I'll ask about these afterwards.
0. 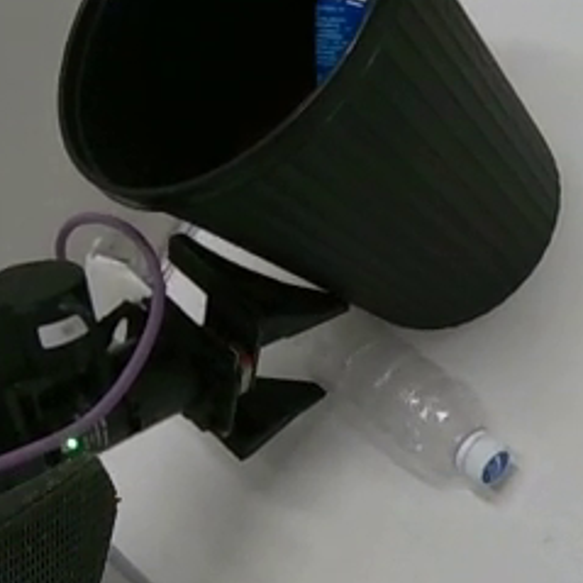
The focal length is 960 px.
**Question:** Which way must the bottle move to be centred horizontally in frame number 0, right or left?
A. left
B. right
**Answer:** A

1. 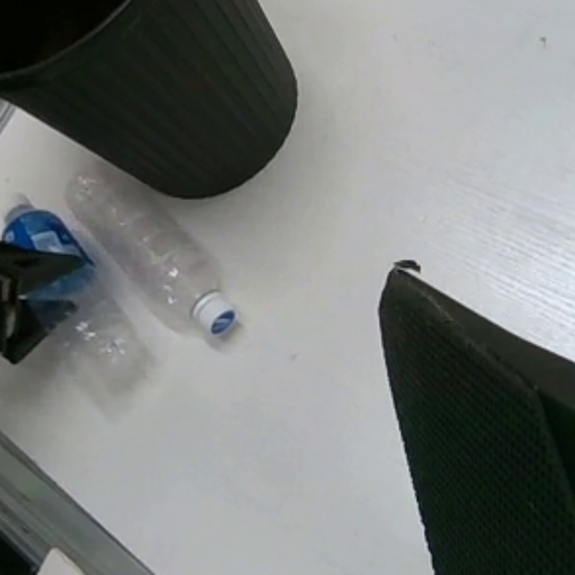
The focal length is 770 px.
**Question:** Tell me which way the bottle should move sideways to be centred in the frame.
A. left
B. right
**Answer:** B

